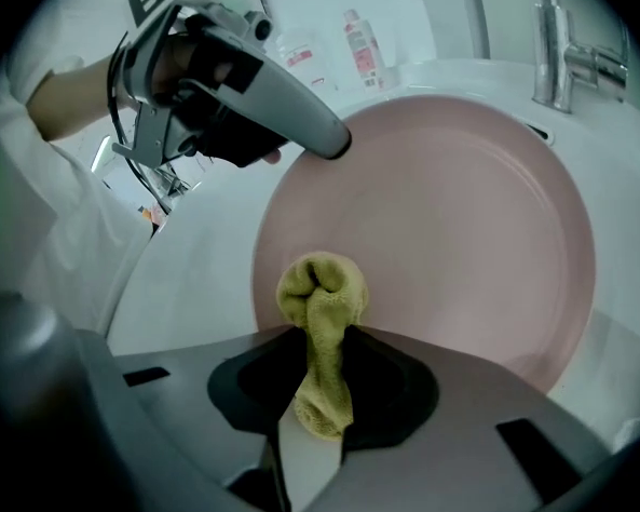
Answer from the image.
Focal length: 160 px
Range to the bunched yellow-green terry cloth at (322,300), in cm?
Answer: approx. 9.1 centimeters
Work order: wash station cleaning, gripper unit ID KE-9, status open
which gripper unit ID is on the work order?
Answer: The gripper unit ID is KE-9.
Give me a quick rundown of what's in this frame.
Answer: The wrist camera looks down into a white basin area where a large pink dish is resting, with a chrome faucet at upper right. The near gripper is pinching a yellow-green cloth over the dish, while a second hand-held gripper reaches in from upper left. Bottles with pink and white labels stand in the background.
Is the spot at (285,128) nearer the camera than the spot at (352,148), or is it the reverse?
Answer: the spot at (285,128)
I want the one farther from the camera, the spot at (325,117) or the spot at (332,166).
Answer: the spot at (332,166)
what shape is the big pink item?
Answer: It's round, like a shallow disc with a raised rim.
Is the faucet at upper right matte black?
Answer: No, it's shiny chrome.
